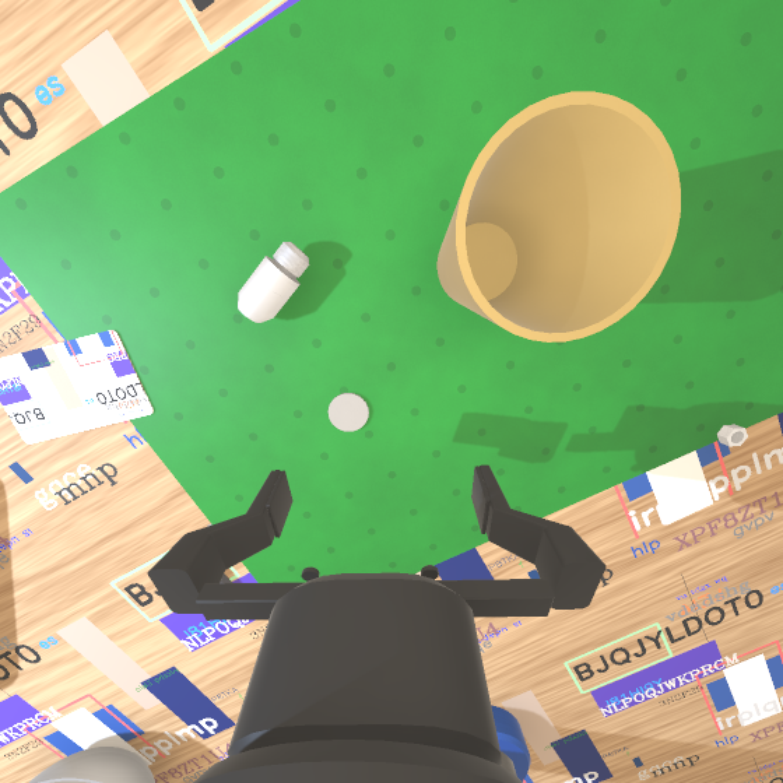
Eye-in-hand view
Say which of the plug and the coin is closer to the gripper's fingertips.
That would be the coin.
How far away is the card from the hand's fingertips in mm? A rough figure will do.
It's 201 millimeters.
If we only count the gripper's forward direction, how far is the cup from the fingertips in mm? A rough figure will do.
About 49 millimeters, forward only.
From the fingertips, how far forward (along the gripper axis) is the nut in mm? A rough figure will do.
67 millimeters or so.
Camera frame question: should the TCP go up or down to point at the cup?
Up, in the image.
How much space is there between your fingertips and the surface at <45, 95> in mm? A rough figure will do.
Distance is 253 millimeters.
